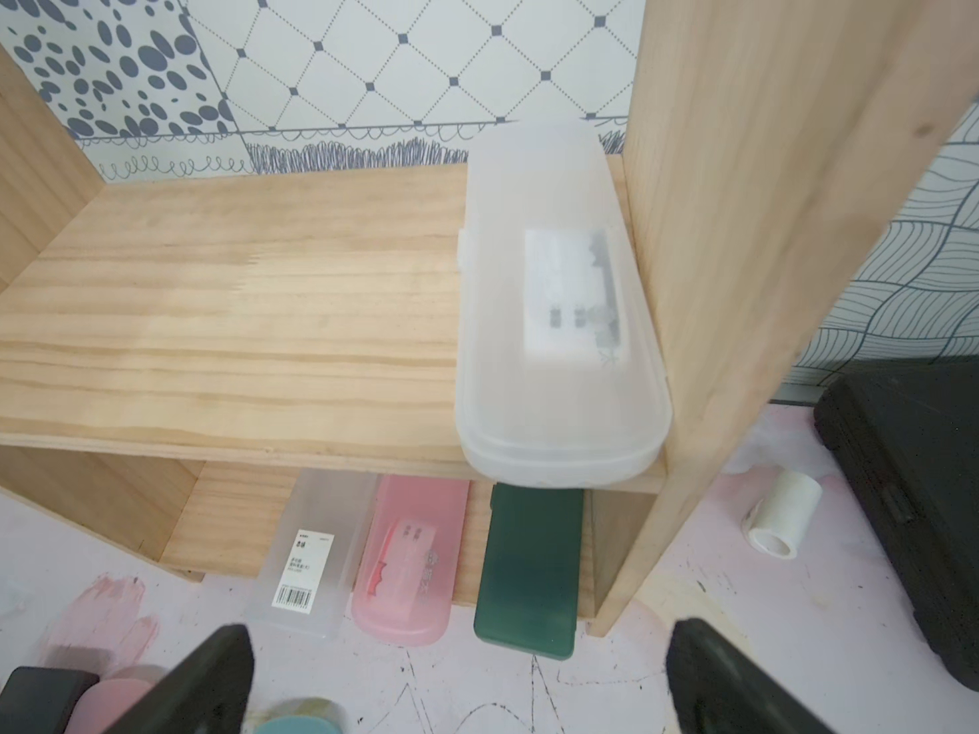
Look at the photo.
The arm's lateral step to align the jaws with the frosted case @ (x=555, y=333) is 4 centimetres right.
The approach-axis offset between the TCP and the frosted case is 10 centimetres.
Aligning the fingers with the frosted case, as seen in the wrist camera, takes a vertical move of 3 centimetres up.
